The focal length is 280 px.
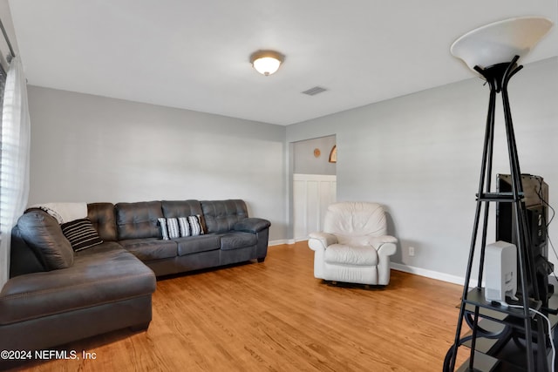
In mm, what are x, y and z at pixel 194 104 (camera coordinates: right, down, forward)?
(-1272, -1239, 4246)

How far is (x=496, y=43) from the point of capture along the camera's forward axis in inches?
41.0

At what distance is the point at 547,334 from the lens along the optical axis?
51.5 inches

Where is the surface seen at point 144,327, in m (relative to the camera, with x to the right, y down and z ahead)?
(-1.08, 1.13, 2.25)

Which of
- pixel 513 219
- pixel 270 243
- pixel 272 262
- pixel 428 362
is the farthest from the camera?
pixel 270 243

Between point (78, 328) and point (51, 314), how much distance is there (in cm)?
21

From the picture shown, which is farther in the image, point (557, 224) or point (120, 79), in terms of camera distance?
point (120, 79)

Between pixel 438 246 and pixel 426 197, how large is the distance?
2.05 feet

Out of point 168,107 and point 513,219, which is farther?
point 168,107

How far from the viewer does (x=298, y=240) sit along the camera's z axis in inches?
231

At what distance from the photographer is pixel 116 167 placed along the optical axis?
395 cm

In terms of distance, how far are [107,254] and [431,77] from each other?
3.90 m

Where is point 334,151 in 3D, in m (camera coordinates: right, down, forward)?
(1.31, -0.83, 6.67)

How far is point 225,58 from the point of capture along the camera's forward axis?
106 inches

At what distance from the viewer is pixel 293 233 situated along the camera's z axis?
5.73 m

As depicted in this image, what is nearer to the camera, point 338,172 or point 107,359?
point 107,359

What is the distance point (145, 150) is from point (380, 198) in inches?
139

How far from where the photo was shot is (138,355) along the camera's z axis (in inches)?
76.0

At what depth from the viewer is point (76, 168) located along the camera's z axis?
12.1ft

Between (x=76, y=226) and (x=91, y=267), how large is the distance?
120 cm

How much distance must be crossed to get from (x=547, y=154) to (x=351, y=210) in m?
2.06

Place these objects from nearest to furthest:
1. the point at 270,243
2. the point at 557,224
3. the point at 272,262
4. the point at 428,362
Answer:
the point at 428,362
the point at 557,224
the point at 272,262
the point at 270,243

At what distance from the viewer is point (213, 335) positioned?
217cm
